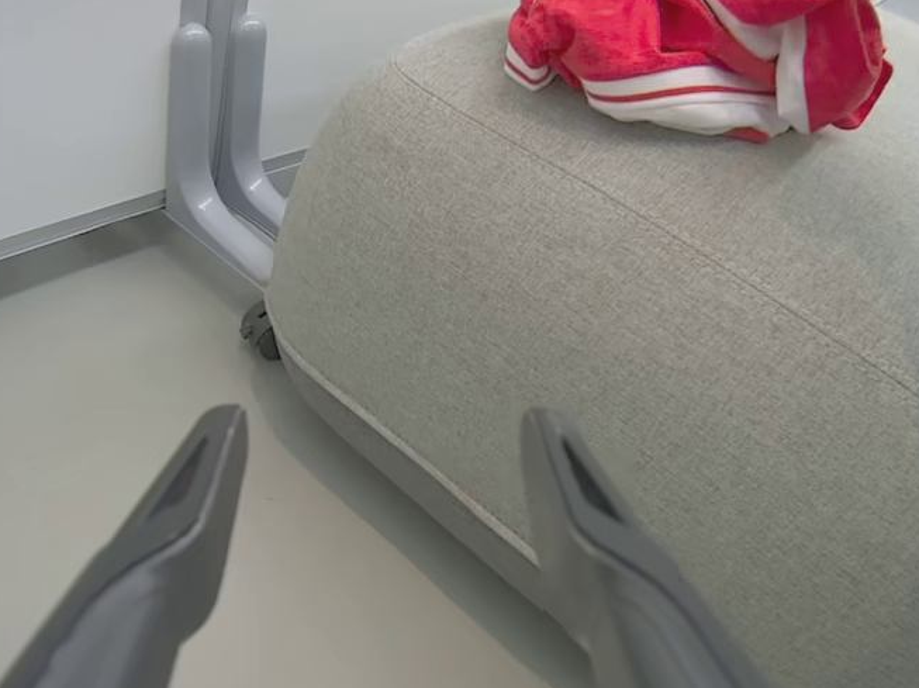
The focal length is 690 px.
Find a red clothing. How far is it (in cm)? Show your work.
Location: (687, 18)
Edges: (510, 25), (880, 25)
Size in the image = 880 − 510 = 370 px
Physical size ≈ 17.7 cm
Distance from the camera = focal length × physical size ÷ size in the image = 690 × 17.7 ÷ 370 = 33.0 cm
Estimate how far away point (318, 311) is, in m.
0.483
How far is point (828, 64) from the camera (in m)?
0.334
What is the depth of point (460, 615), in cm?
53.9
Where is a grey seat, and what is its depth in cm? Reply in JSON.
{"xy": [728, 401], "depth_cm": 33.3}
